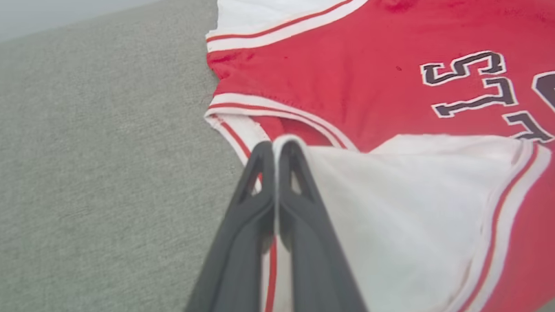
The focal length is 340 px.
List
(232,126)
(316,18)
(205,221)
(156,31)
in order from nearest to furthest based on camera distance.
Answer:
(205,221), (232,126), (316,18), (156,31)

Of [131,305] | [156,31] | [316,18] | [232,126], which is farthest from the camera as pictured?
[156,31]

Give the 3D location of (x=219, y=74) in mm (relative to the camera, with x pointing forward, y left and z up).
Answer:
(270, 46, 66)

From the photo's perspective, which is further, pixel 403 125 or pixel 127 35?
pixel 127 35

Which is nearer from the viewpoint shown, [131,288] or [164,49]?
[131,288]

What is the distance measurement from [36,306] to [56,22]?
1.754ft

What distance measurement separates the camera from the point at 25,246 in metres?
0.209

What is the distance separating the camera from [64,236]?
21.0 cm

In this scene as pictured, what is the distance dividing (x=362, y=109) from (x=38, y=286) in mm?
226

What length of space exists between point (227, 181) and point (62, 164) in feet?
0.394

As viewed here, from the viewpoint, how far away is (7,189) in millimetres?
234

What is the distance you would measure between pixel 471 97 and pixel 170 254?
228 millimetres

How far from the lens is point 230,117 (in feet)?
0.814

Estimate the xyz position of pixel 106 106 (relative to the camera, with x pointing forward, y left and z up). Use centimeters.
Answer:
(27.1, 13.6, 4.0)

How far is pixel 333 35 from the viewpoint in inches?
11.27

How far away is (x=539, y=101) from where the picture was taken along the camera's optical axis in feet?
0.760

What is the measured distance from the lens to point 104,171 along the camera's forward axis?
0.234 metres

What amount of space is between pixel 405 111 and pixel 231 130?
125 mm

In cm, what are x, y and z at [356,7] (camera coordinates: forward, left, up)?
(30.0, -7.4, 13.8)

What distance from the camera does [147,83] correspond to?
0.283 m

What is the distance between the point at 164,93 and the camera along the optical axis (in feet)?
0.897

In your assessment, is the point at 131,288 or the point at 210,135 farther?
the point at 210,135

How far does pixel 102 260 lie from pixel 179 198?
0.054 meters
